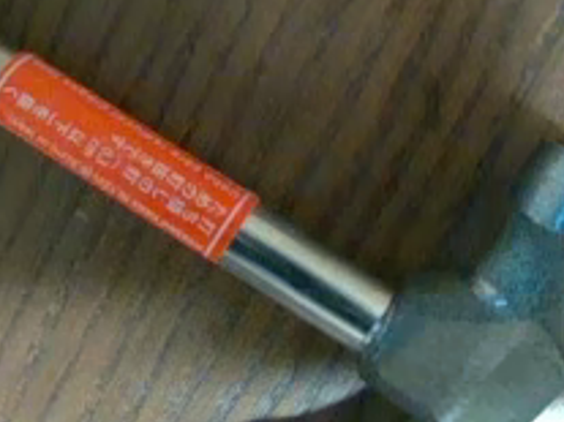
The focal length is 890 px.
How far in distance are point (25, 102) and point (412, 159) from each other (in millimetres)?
50

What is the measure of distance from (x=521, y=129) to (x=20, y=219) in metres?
0.07

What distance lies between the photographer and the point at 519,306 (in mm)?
104

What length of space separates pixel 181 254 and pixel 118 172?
0.02 meters

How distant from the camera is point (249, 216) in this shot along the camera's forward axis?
0.11 meters

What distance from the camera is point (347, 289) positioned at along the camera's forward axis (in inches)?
4.35

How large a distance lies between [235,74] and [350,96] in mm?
15

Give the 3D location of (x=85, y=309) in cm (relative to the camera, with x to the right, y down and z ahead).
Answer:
(-2.8, 1.4, 12.7)

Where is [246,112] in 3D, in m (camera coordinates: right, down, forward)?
(-0.005, -0.013, 0.118)

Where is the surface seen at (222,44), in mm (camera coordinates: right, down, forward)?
(-8, -22, 116)

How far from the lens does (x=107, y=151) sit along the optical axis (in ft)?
0.36

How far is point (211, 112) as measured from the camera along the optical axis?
0.388 ft

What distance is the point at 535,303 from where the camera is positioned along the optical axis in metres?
0.10

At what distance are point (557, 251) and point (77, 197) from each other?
64 millimetres

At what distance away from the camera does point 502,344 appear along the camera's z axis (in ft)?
0.34

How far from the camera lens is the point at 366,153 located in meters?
0.12

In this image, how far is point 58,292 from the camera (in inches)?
5.00

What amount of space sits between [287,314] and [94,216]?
0.099ft
